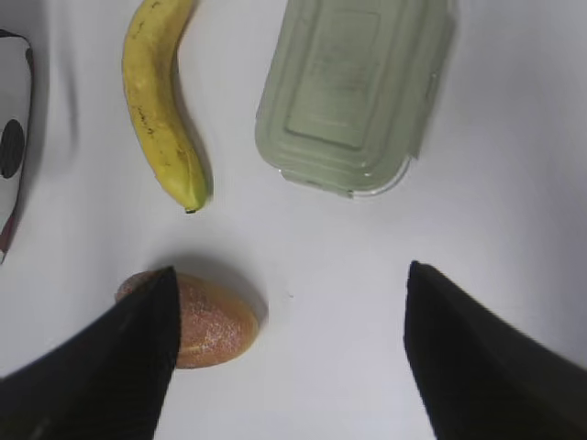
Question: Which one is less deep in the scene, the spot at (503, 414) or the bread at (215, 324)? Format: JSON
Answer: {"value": "spot at (503, 414)"}

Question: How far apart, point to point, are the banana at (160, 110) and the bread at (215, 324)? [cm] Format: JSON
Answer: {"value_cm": 17.2}

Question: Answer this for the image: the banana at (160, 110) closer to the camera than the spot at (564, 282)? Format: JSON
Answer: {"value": false}

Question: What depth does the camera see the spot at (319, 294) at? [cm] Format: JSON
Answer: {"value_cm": 33.7}

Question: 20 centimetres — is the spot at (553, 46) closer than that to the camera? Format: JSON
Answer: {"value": false}

